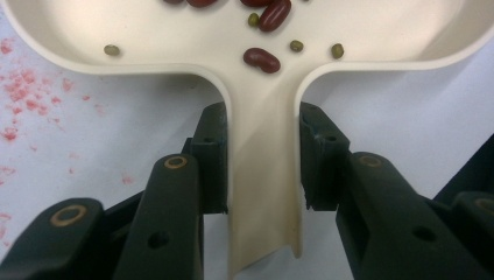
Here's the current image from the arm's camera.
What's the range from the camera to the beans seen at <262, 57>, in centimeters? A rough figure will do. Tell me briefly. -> The range from the camera to the beans seen at <262, 57> is 9 centimeters.
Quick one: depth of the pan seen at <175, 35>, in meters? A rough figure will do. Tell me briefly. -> The pan seen at <175, 35> is at a depth of 0.10 meters.
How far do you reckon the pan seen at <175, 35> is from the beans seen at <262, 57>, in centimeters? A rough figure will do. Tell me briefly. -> The distance from the pan seen at <175, 35> to the beans seen at <262, 57> is 3 centimeters.
